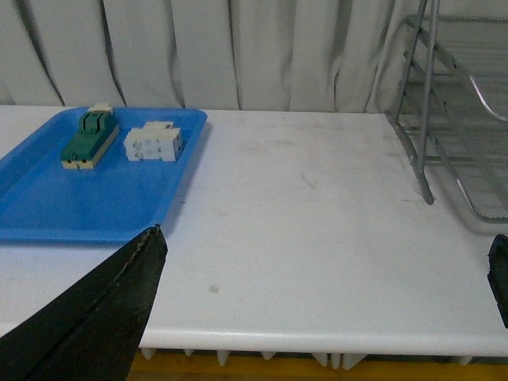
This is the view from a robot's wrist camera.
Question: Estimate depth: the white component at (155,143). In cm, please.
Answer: 58.7 cm

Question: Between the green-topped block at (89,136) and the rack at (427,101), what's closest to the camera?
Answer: the rack

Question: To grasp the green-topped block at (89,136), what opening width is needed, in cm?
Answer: 5.5 cm

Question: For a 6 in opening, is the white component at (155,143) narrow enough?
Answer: yes

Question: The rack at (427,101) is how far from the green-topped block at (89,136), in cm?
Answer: 49.9 cm

